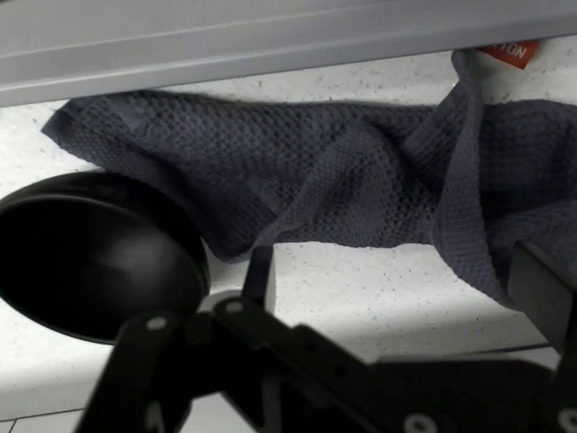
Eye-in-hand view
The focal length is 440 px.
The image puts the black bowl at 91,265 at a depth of 29.5 cm.
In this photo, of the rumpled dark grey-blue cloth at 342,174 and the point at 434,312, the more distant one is the point at 434,312.
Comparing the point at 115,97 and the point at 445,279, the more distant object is the point at 445,279.
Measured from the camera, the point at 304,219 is 23.4 cm away.
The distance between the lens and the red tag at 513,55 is 20.0 cm.
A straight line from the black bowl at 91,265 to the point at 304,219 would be 15.3 cm long.
